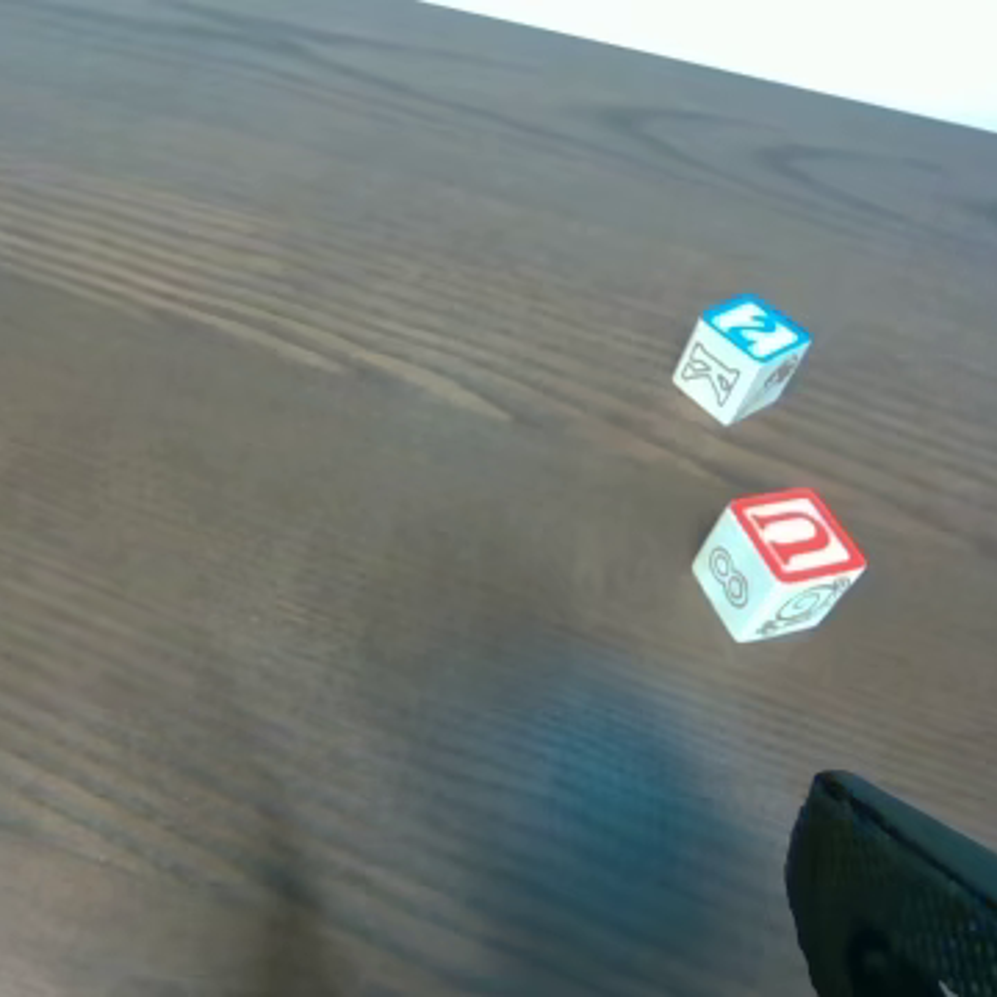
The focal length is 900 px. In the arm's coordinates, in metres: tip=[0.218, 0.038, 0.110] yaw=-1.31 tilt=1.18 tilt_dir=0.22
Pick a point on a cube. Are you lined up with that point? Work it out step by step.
Cube: at (782, 558)
Spot straight below the gripper: below the picture
Error right in the picture ~ 0.123 m
Error up in the picture ~ 0.114 m
Picture right, in the arm's axes = (cos(yaw), sin(yaw)) = (cos(-1.31), sin(-1.31)) = (0.258, -0.966)
Picture up, in the arm's axes = (-sin(yaw), cos(yaw)) = (0.966, 0.258)
Move = error right * picture right + error up * picture up = 0.123 * (0.258, -0.966) + 0.114 * (0.966, 0.258) = (0.142, -0.089) m
Goal = tip + move = (0.218, 0.038) + (0.142, -0.089) = (0.360, -0.051) m
Length of the move = sqrt(0.142**2 + (-0.089)**2) = 0.168 m
Lined up (within 0.02 m)? 0.168 >= 0.02, so no
